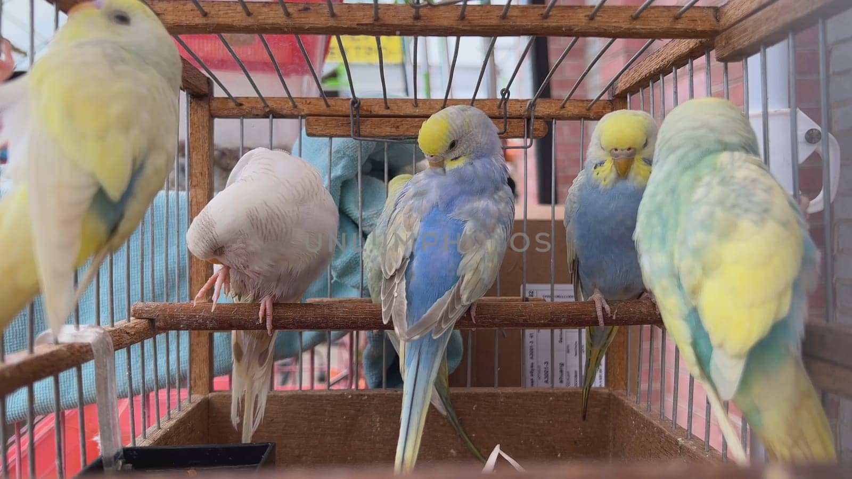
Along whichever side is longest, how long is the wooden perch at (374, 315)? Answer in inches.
10.4
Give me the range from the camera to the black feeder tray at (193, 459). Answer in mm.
285
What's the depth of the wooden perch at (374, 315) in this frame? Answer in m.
0.311
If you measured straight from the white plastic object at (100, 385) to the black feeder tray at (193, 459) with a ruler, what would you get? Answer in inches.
2.9
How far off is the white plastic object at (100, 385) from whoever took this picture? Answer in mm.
233
